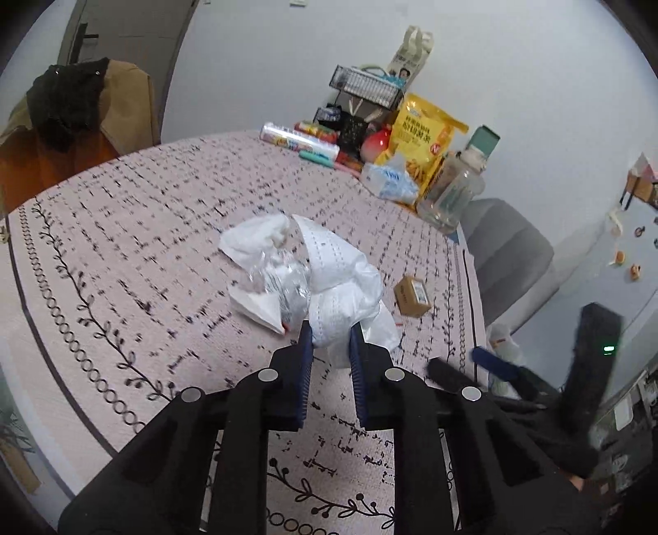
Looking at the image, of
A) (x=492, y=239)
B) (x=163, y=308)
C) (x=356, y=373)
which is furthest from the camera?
(x=492, y=239)

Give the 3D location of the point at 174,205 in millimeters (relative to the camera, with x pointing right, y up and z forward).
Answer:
(-196, 75, 276)

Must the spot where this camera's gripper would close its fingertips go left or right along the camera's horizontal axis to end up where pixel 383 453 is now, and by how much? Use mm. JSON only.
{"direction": "right", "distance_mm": 46}

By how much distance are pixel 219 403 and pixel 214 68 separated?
1.604 m

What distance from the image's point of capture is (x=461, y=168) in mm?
502

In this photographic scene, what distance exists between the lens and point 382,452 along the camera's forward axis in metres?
0.164

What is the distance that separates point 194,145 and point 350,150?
21.50 inches

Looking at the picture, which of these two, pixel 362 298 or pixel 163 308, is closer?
pixel 362 298

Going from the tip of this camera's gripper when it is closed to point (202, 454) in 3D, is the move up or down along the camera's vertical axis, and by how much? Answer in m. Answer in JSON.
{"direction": "down", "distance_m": 0.019}

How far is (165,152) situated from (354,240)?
383mm

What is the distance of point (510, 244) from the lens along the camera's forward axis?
0.737 metres

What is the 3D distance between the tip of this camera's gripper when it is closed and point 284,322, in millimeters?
81

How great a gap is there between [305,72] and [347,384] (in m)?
1.195

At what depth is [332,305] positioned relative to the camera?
0.404 feet

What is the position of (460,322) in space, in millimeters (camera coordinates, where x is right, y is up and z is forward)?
(203, -88, 342)

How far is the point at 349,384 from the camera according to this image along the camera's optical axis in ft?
0.670

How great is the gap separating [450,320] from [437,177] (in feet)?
1.221

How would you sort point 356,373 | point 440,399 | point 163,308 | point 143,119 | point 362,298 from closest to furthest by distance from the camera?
point 440,399, point 356,373, point 362,298, point 163,308, point 143,119

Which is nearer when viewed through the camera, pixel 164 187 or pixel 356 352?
pixel 356 352

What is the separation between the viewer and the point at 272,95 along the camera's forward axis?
99.9 centimetres

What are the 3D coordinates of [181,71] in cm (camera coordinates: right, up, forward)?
(-95.0, 124.7, 106.3)

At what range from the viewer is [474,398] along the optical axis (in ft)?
0.204

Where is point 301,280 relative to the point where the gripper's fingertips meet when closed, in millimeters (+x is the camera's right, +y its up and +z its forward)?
(-23, 21, 88)

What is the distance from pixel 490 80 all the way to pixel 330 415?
1.147 meters

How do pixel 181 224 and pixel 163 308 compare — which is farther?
pixel 181 224

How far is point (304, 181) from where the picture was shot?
469mm

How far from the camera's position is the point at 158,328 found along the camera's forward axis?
0.167 meters
